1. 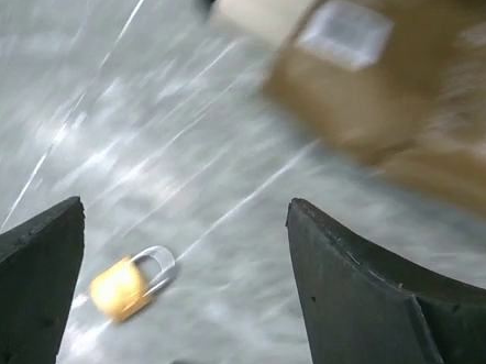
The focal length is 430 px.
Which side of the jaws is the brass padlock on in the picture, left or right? left
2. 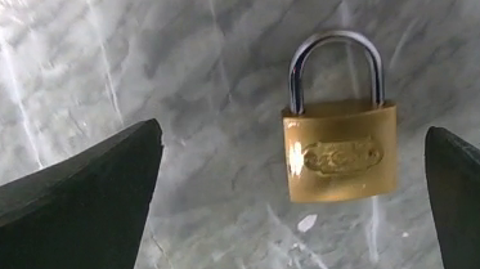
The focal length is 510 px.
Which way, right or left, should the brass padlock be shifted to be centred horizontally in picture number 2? left
